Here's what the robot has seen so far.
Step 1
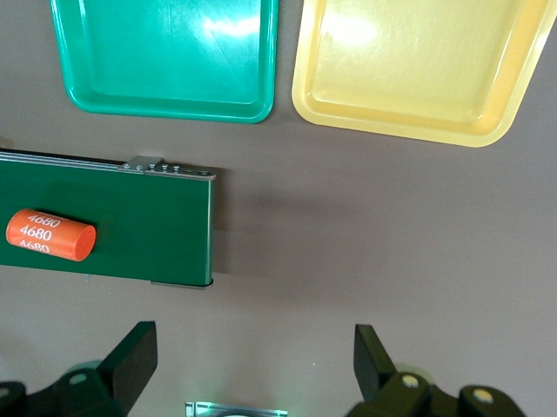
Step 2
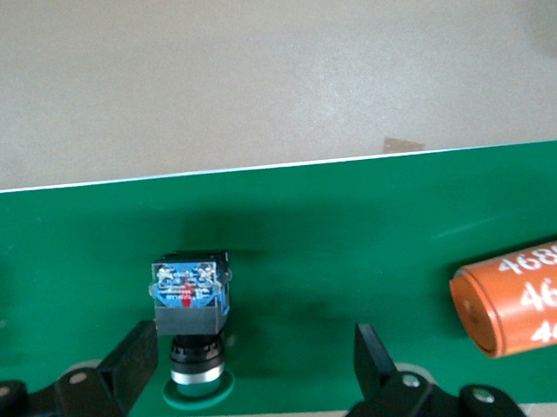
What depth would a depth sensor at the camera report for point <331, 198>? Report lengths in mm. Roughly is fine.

182 mm

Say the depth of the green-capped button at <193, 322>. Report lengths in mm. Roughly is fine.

169 mm

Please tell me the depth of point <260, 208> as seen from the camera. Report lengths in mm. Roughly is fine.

186 mm

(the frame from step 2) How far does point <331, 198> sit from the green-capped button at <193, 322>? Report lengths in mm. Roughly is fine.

97 mm

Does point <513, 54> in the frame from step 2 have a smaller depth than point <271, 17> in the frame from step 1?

yes

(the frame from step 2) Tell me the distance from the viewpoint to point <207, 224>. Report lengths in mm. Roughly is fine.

189 mm

